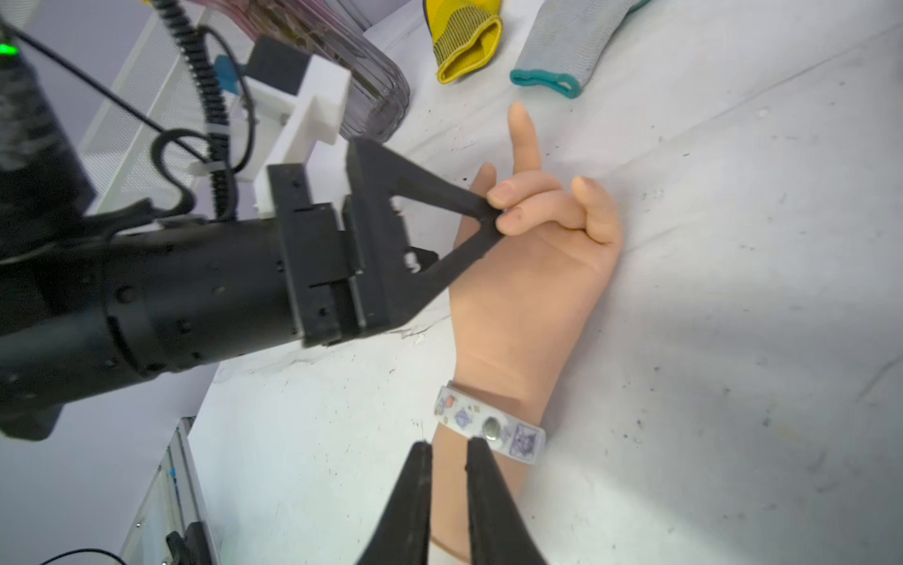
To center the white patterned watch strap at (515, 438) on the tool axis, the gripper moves 3 cm to the right and 4 cm down.
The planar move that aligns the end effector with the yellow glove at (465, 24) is 2 cm to the right and 15 cm up.
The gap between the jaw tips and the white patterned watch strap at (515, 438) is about 6 cm.
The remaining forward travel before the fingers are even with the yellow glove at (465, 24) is 31 cm.
